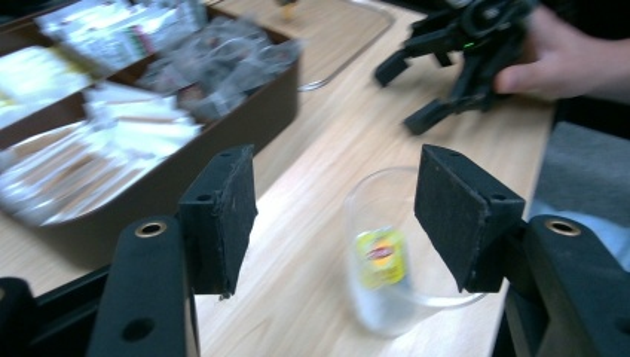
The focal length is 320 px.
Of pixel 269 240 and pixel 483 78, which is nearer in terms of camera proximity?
pixel 269 240

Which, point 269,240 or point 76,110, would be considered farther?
point 76,110

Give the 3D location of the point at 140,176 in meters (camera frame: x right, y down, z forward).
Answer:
(-0.111, -0.002, 0.205)

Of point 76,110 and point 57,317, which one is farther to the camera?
point 76,110

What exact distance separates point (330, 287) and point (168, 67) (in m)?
0.217

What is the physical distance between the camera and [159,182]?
205mm

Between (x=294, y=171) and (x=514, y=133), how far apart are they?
23.2 centimetres

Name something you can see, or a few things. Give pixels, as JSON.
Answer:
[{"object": "glass cup", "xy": [394, 252]}]

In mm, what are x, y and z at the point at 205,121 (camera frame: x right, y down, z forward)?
(-81, -43, 240)

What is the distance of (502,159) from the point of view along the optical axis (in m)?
0.305

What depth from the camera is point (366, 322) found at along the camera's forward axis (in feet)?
0.644

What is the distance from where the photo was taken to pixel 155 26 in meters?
0.301

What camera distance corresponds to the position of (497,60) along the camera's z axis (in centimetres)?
27.6

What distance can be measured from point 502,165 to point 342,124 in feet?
0.513

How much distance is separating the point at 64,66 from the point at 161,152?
0.180 metres

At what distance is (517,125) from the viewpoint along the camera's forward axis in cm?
33.8

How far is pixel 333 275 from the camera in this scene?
8.86 inches

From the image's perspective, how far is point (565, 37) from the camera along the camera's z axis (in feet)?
0.923
